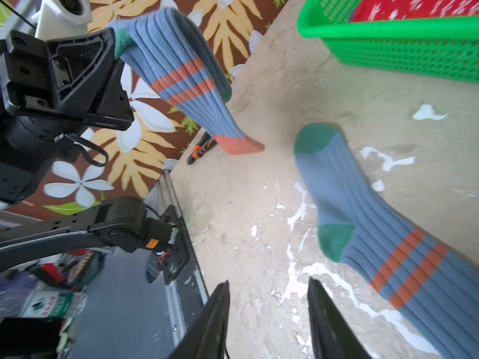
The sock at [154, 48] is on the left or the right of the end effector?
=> Left.
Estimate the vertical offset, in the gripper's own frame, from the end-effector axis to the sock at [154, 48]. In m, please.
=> Up 0.105 m.
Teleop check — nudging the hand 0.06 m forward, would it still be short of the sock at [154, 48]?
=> Yes.
